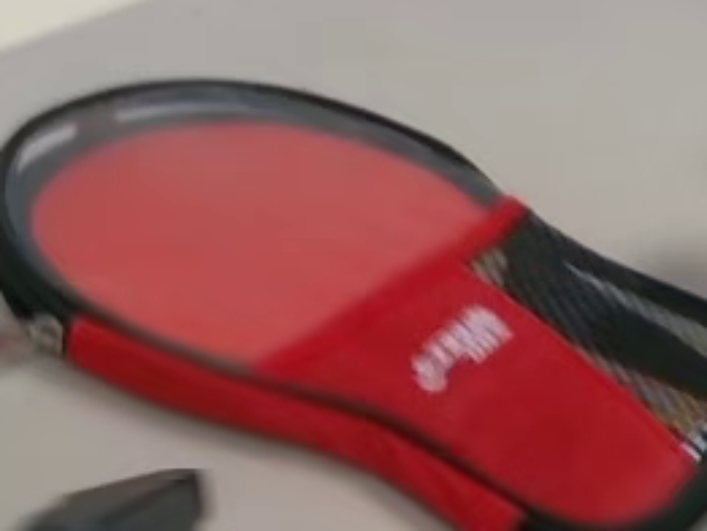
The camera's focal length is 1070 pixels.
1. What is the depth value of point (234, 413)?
12 inches.
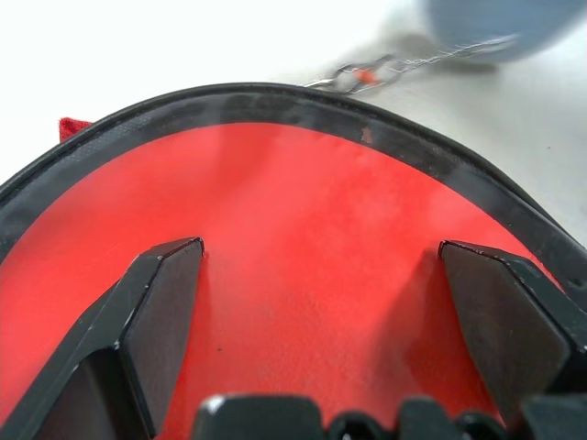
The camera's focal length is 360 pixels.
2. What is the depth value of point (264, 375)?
4 inches.
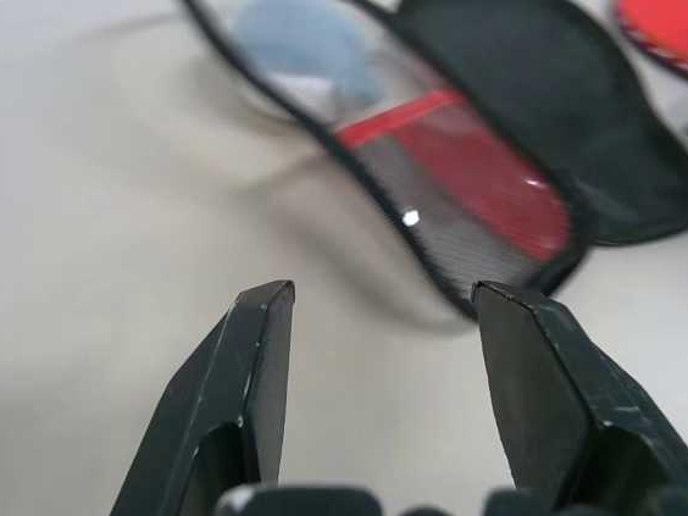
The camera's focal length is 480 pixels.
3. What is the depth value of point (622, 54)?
15 inches.
